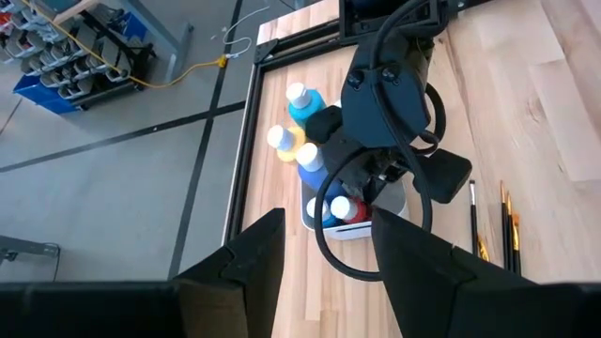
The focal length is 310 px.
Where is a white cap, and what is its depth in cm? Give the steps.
Position in the image: (297, 93)
Edge pixels: (292, 84), (303, 106)
Size in the image = √((303 - 292)² + (106 - 84)²) = 25 px
Physical size ≈ 3.3 cm
Depth = focal length × physical size / size in the image = 310 × 3.3 / 25 = 40.9 cm
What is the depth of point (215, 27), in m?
2.658
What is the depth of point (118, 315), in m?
0.036
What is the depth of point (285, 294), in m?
0.458
